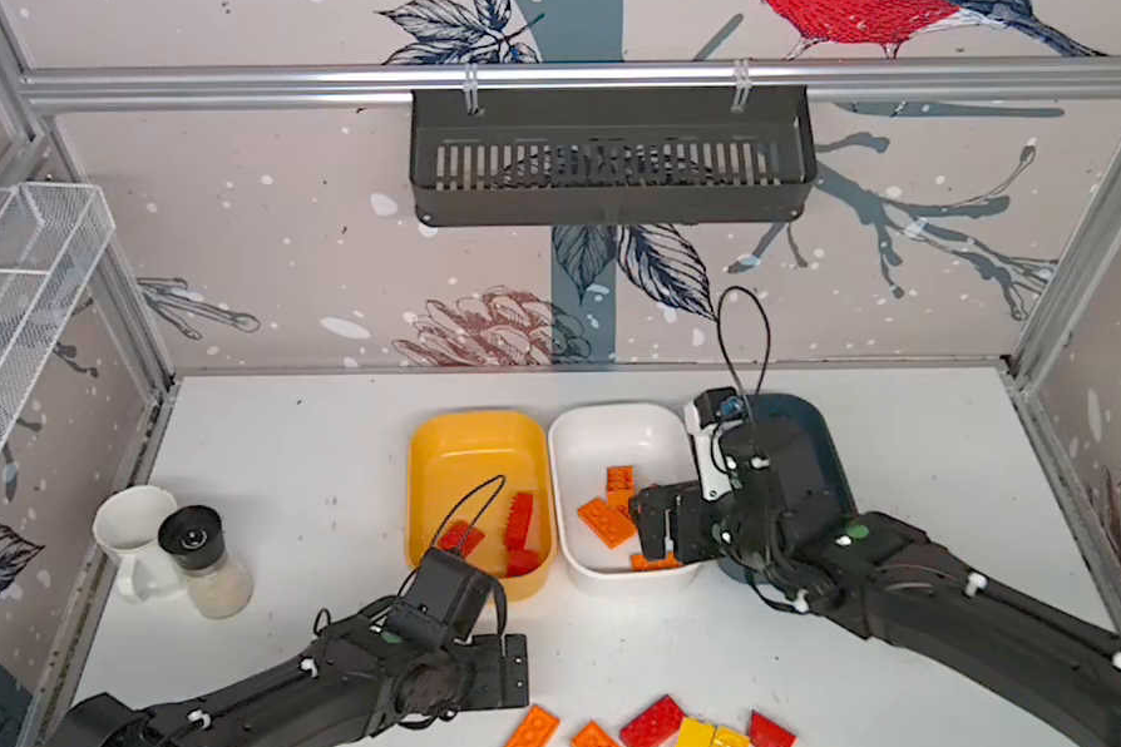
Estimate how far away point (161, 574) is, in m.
0.971
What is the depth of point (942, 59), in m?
0.951
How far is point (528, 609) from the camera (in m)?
1.000
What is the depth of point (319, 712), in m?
0.567
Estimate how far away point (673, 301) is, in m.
1.208
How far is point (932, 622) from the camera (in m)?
0.567
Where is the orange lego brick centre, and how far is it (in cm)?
(593, 745), 89.8 cm
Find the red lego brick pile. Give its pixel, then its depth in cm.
(643, 733), 89.2 cm
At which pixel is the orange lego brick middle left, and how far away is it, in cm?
(532, 733), 90.3 cm
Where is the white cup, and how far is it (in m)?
(128, 524), 0.958 m
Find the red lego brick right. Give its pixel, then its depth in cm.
(771, 740), 88.2 cm
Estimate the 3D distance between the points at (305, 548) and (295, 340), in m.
0.319
